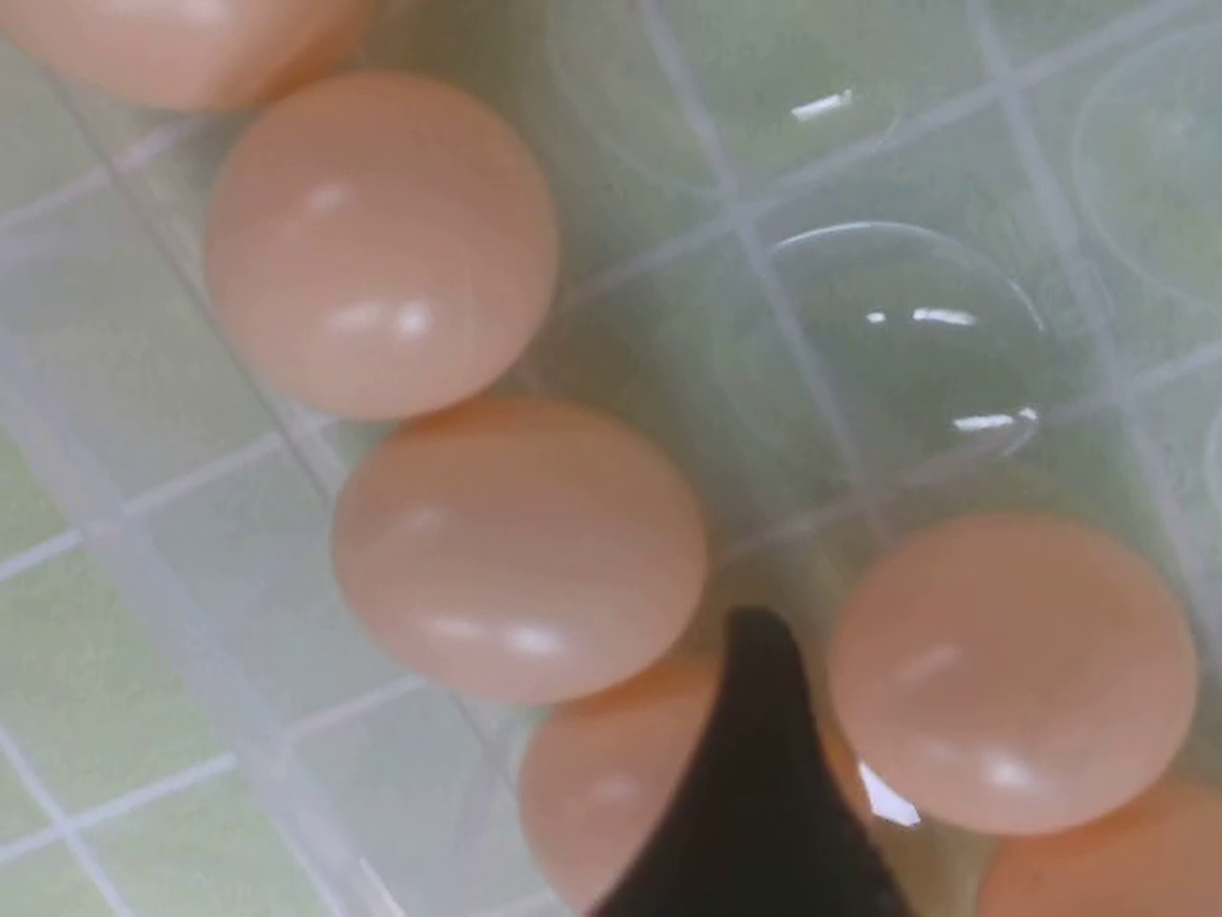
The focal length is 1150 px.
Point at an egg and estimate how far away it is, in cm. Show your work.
Position in the image: (384, 256)
Edge pixels: (207, 246), (556, 246)
Size in pixels = 556 − 207 = 349 px
Actual size ≈ 4.4 cm
Distance from the camera = focal length × actual size ÷ size in pixels = 1150 × 4.4 ÷ 349 = 14.5 cm
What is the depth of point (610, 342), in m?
0.184
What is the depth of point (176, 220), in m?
0.186
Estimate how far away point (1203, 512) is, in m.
0.181
